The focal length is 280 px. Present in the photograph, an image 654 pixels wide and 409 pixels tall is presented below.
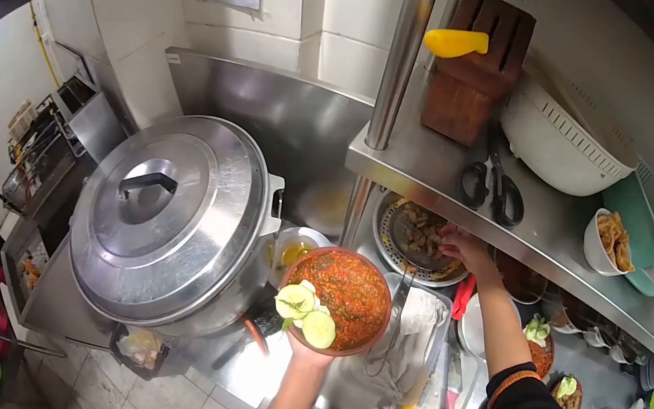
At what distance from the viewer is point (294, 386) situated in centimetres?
34.4

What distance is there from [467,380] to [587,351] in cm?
51.5

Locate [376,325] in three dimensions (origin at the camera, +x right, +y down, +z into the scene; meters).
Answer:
(0.071, 0.179, 0.382)

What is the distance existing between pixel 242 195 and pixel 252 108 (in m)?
0.326

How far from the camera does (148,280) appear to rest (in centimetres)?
39.2

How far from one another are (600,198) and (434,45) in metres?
0.430

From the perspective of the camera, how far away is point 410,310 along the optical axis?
49.1cm

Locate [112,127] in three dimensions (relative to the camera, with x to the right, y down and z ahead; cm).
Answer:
(-60.2, -22.6, 58.8)

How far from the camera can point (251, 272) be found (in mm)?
641

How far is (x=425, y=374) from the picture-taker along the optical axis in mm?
465

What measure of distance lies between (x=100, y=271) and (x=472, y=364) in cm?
80.1

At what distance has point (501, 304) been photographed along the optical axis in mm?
375

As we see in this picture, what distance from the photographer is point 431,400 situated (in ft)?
1.454

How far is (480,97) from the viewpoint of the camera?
0.257 m

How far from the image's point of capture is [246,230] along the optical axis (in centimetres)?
47.7

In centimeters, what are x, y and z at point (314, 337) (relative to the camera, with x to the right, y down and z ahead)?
(-1.9, 17.2, 33.3)

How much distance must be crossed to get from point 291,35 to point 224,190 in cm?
32.9

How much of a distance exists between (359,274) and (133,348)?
3.526ft
